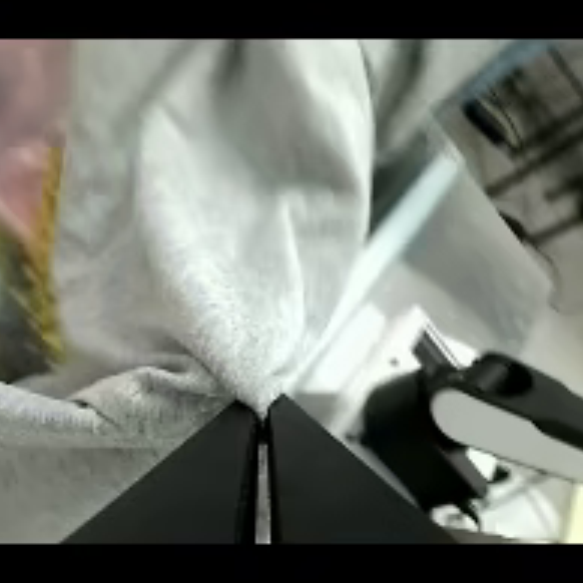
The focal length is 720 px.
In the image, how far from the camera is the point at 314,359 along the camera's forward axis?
770 millimetres

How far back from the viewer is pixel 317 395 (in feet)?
2.486

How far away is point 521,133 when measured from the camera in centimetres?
299.7

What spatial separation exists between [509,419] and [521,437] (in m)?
0.020

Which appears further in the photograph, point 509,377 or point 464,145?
point 464,145

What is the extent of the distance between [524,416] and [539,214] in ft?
7.974

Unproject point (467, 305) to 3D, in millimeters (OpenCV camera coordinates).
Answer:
(240, 19, 995)

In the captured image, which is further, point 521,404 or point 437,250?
point 437,250

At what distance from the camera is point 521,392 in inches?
26.36

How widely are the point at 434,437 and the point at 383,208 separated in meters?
0.358

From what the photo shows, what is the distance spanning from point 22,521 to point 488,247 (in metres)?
0.799

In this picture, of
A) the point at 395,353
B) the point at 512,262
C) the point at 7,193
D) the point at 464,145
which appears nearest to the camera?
the point at 7,193

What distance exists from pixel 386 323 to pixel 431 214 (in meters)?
0.225

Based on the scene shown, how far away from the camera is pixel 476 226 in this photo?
1.094m

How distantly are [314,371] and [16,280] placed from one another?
32.5cm

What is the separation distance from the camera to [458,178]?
1.107 meters

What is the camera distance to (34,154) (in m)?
0.615

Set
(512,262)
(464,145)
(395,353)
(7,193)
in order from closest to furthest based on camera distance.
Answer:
1. (7,193)
2. (395,353)
3. (512,262)
4. (464,145)

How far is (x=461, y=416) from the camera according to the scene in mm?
669

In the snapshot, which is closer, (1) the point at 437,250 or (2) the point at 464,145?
(1) the point at 437,250

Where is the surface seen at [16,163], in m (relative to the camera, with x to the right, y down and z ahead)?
(-0.231, -0.107, 0.597)

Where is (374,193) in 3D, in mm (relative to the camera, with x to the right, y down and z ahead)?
(108, -129, 956)

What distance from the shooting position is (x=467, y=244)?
3.469ft
